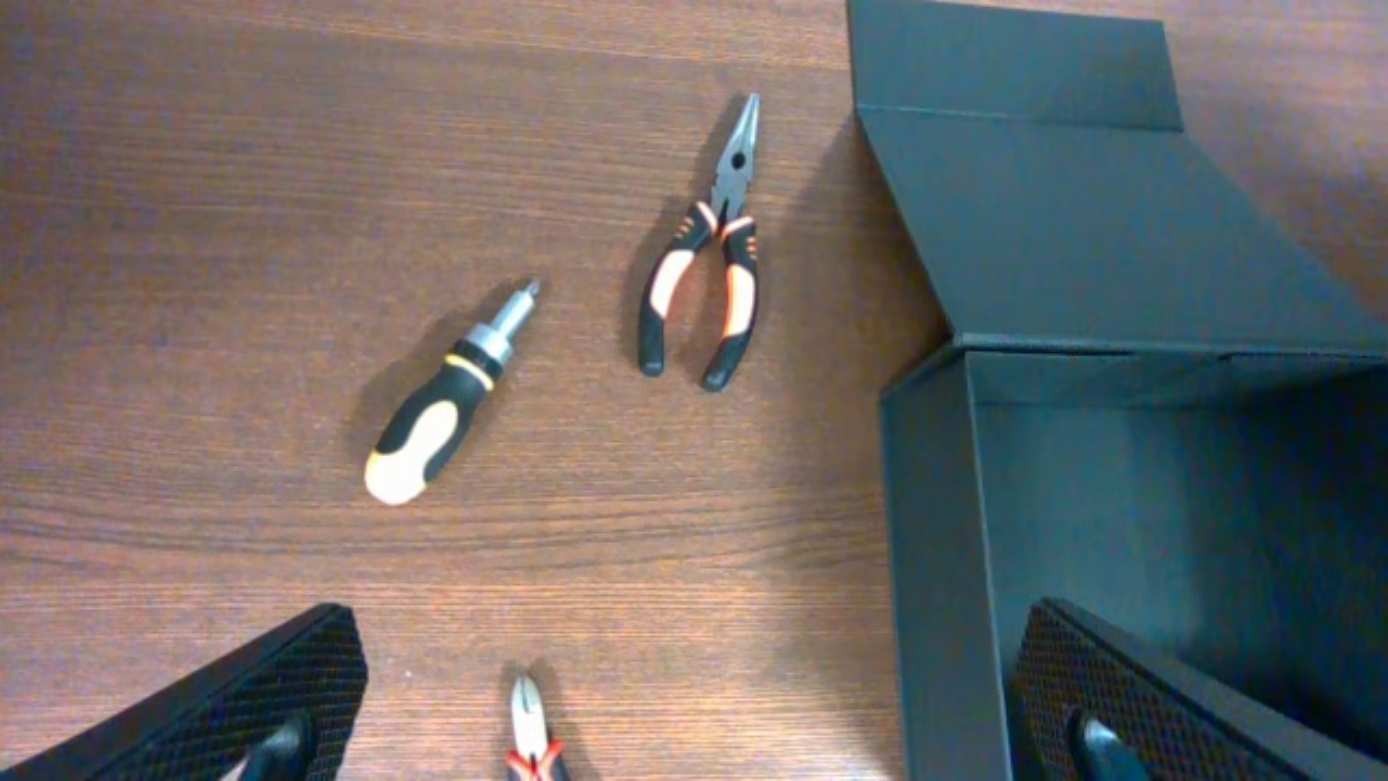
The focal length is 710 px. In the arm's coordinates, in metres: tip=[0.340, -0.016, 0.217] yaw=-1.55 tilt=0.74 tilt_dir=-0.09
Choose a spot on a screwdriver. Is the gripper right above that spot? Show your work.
Screwdriver: pixel (426, 430)
Spot straight below the gripper: (638, 606)
Gap right in the image ~ -0.091 m
Gap up in the image ~ 0.070 m
Image right, in the arm's axes = (cos(yaw), sin(yaw)) = (cos(-1.55), sin(-1.55)) = (0.021, -1.000)
Image up, in the arm's axes = (-sin(yaw), cos(yaw)) = (1.000, 0.021)
Move = gap right * image right + gap up * image up = -0.091 * (0.021, -1.000) + 0.070 * (1.000, 0.021) = (0.068, 0.092) m
Target = tip + move = (0.340, -0.016) + (0.068, 0.092) = (0.408, 0.076) m
Distance to move = sqrt(0.068**2 + 0.092**2) = 0.114 m
Lined up (within 0.02 m)? 0.114 >= 0.02, so no
